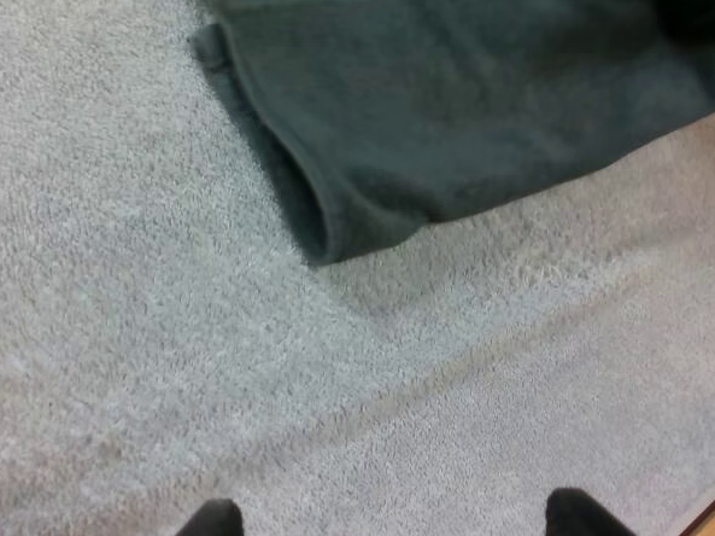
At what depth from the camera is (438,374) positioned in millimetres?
329

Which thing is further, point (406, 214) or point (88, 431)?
point (406, 214)

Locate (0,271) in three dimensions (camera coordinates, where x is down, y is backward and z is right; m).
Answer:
(0.001, -0.253, -0.122)

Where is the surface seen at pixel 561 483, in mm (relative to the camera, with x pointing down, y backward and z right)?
(101, -344, 96)

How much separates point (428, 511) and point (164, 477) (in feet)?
0.37

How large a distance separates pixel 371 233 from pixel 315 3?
0.11 metres

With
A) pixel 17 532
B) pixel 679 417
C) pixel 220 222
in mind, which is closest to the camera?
pixel 17 532

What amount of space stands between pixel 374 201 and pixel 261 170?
52 millimetres

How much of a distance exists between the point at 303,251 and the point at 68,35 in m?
0.12

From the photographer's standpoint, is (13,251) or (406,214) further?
(406,214)

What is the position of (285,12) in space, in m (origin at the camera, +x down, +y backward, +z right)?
(-0.117, -0.340, -0.033)

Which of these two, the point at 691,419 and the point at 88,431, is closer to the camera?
the point at 88,431

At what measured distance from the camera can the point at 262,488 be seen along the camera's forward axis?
0.28 meters

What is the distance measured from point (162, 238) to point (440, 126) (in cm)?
15.3

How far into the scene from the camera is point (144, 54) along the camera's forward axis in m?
0.30

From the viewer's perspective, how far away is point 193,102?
1.014 feet

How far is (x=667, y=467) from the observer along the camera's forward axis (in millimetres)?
381

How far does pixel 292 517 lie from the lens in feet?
0.91

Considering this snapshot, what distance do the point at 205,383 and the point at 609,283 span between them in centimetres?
23.3

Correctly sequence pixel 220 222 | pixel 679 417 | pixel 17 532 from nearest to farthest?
1. pixel 17 532
2. pixel 220 222
3. pixel 679 417

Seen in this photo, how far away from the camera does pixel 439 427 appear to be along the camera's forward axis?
1.052ft

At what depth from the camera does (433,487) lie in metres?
0.31

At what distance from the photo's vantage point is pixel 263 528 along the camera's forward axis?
27.1 centimetres
